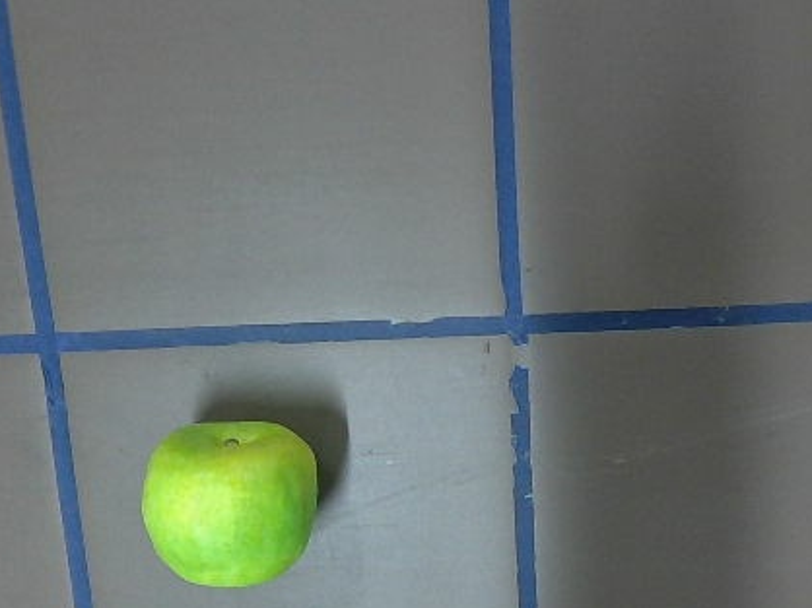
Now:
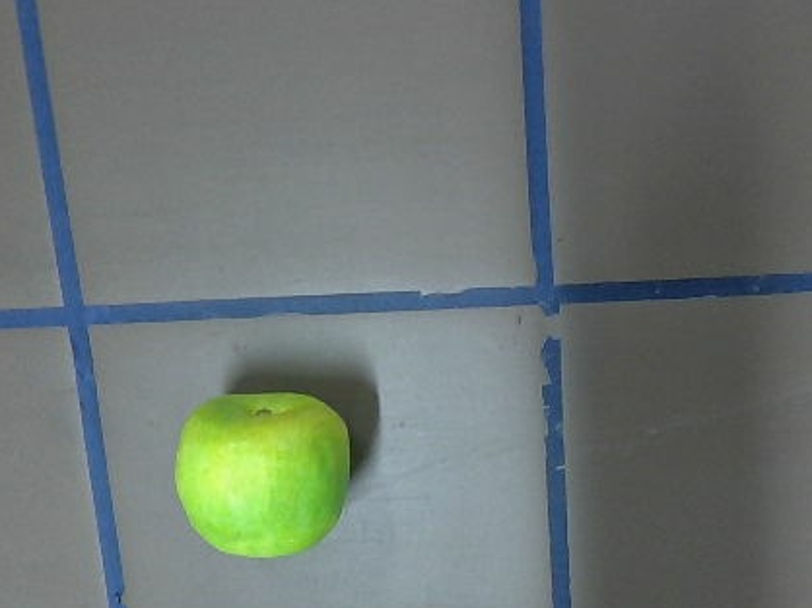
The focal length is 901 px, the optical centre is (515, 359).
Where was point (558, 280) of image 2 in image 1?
[527, 310]
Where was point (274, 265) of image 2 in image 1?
[245, 294]
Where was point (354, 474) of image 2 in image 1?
[322, 503]
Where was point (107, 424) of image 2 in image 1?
[77, 451]
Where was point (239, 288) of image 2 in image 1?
[210, 316]
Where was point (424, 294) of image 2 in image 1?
[394, 323]
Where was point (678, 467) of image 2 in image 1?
[646, 496]
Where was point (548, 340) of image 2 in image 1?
[516, 370]
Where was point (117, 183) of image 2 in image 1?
[89, 212]
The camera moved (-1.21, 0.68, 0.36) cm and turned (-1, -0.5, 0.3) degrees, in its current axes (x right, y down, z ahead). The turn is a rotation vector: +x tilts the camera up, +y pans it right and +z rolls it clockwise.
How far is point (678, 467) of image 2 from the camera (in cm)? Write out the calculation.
Same point in image 1: (646, 496)
Lens distortion: small
Corrected for the turn = (646, 496) rotated by (1, 0.5, -0.3) degrees = (654, 479)
Disparity in x = 654 − 678 = -24 px
Pixels from centre = 654 − 515 = 139 px
Depth = (focal length × move right − pixels from centre × move ahead) / disparity = (901 × (-1.21) − 139 × 0.36) / (-24) = (-1090.21 − 50.04) / (-24) = -1140.25 / (-24) = 47.5 cm
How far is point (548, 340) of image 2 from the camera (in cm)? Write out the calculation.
Same point in image 1: (516, 370)
Lens distortion: small
Corrected for the turn = (516, 370) rotated by (1, 0.5, -0.3) degrees = (524, 354)
Disparity in x = 524 − 548 = -24 px
Pixels from centre = 524 − 515 = 9 px
Depth = (focal length × move right − pixels from centre × move ahead) / disparity = (901 × (-1.21) − 9 × 0.36) / (-24) = (-1090.21 − 3.24) / (-24) = -1093.45 / (-24) = 45.6 cm
